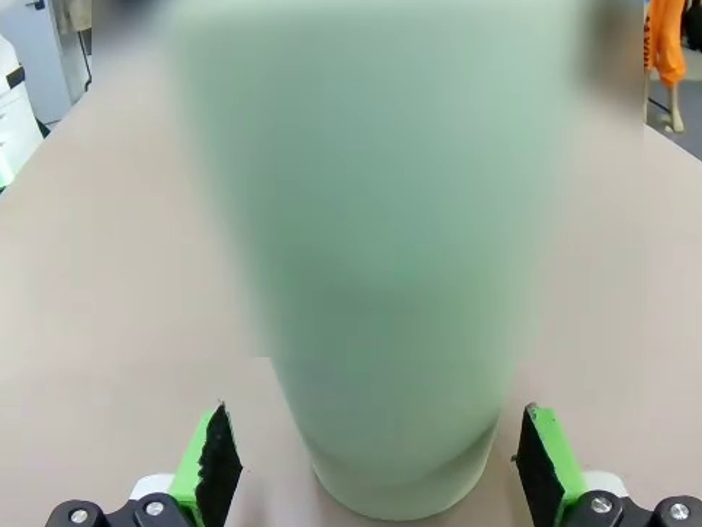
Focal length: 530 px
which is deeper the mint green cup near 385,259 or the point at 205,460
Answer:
Comparing the point at 205,460 and the mint green cup near 385,259, the more distant object is the point at 205,460.
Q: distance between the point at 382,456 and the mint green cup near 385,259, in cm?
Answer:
The direct distance between the point at 382,456 and the mint green cup near 385,259 works out to 6.5 cm.
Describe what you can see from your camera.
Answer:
A pale green, cup-like object that narrows toward its base stands very close to the camera on a light beige tabletop, with its upper part blurred. My two gripper fingers, green with black inner pads, are open on either side of its base. Past the table's edges there are glimpses of the room, including something white on the left and something bright orange on the right.
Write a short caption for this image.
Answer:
A pale green cup-like object stands between the open fingers of a gripper on a beige table.
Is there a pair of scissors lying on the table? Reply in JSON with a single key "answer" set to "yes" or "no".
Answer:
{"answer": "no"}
